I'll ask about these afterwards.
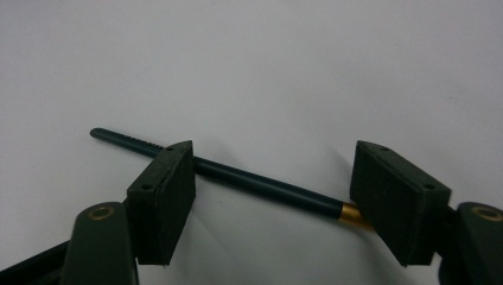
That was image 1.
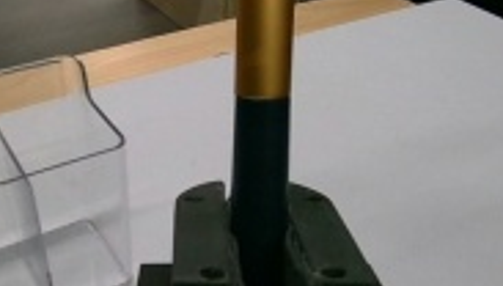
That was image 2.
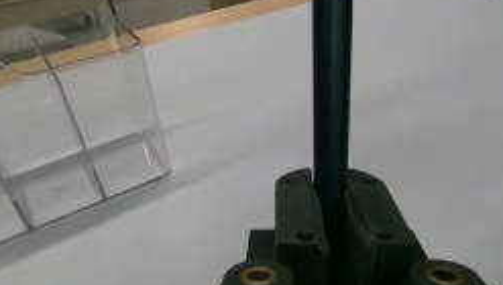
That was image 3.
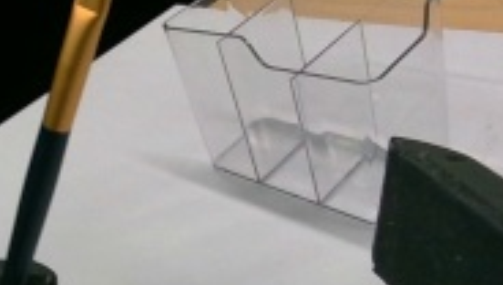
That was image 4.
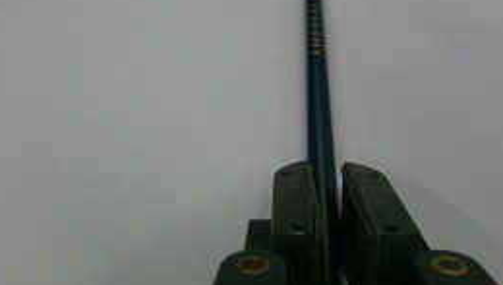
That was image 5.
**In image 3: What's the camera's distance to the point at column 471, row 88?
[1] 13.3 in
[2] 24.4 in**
1

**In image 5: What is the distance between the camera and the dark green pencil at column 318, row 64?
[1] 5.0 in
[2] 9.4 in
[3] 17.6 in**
1

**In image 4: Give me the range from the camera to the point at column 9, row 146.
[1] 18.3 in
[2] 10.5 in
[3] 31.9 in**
1

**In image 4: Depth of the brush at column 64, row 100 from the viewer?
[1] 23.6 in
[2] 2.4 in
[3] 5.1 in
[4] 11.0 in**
3

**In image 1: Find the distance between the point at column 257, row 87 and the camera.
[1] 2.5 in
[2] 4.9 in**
2

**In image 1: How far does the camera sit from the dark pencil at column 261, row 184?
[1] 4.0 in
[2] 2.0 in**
1

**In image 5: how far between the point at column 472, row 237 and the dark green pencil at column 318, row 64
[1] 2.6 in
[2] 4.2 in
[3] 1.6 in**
1

